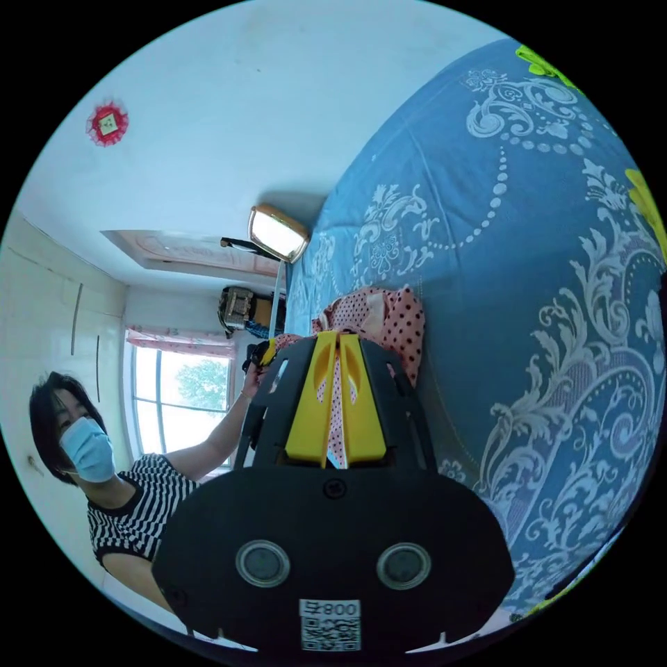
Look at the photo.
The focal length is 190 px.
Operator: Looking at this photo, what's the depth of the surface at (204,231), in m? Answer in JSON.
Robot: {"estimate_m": 1.008}
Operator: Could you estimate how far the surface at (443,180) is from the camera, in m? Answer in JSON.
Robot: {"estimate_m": 0.210}
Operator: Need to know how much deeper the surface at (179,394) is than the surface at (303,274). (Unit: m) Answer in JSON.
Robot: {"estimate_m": 1.760}
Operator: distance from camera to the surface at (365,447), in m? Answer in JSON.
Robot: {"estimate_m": 0.061}
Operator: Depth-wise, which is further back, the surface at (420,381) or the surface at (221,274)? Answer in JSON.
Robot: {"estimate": "surface at (221,274)"}
